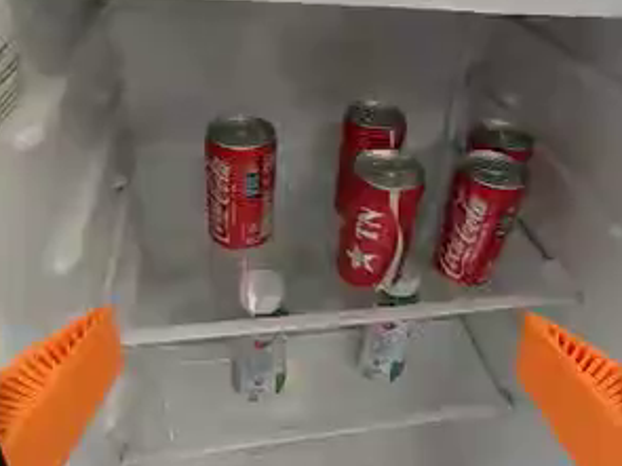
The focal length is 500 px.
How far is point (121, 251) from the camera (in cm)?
44.5
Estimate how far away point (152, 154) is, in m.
0.553
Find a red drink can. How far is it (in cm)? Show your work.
Pixel: (490, 136)
Edge pixels: (468, 131), (534, 146)
Span in pixels = √((534 - 468)² + (146 - 131)²) = 68 px
True span ≈ 5.6 cm
Distance = focal length × true span / span in pixels = 500 × 5.6 / 68 = 41.2 cm
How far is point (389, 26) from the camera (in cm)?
53.0
